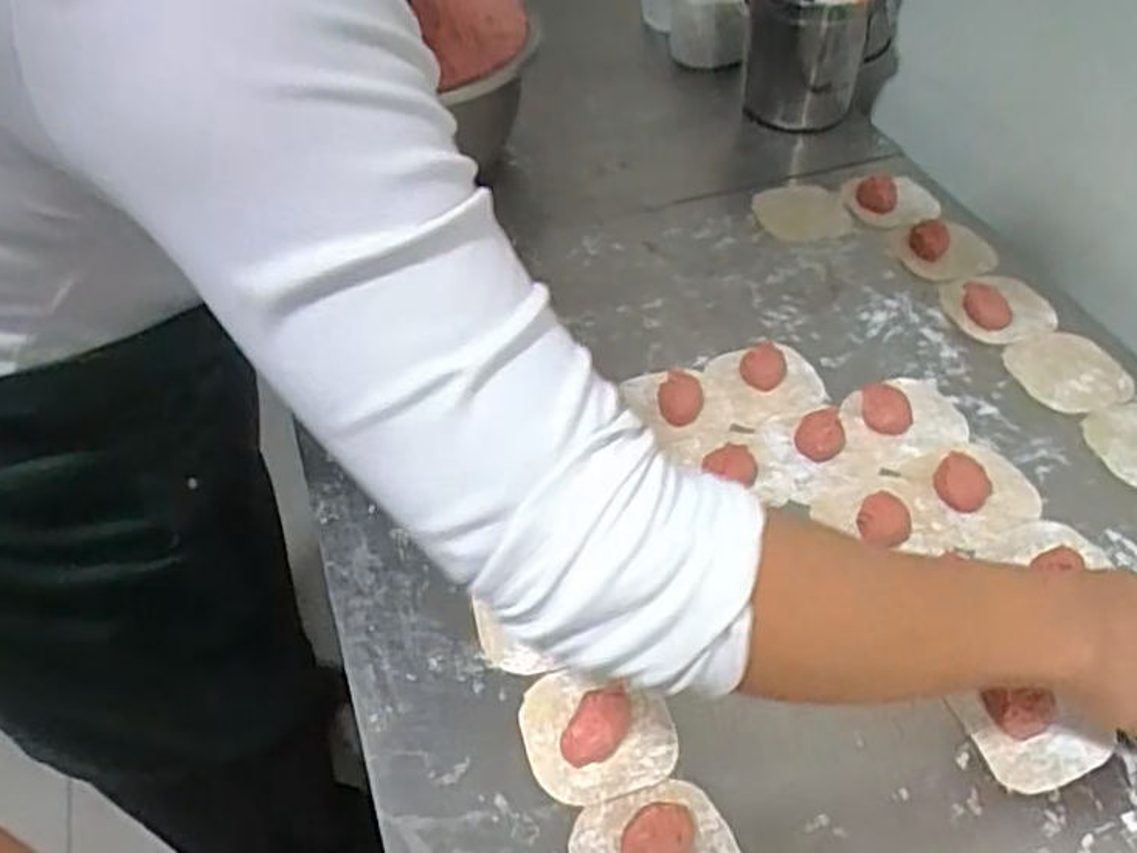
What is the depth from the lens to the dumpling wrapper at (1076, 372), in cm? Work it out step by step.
Opposite edges: (1008, 372), (1128, 372)
True size parallel to the image plane ≈ 8.8 cm
Apparent size = 1128 - 1008 = 120 px
Focal length ≈ 940 px
Distance = focal length × true size / apparent size = 940 × 8.8 / 120 = 68.9 cm
